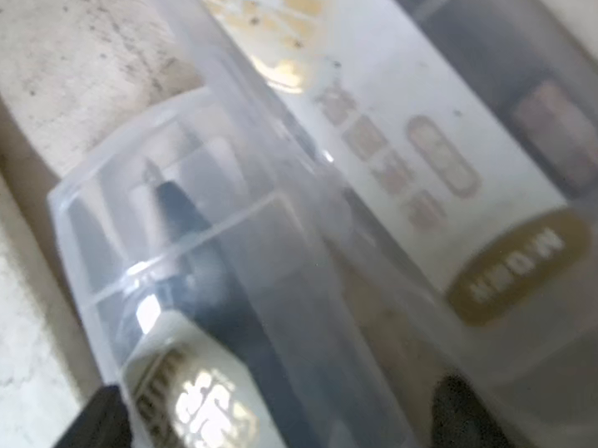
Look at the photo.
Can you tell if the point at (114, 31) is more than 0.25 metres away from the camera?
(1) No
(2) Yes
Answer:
1
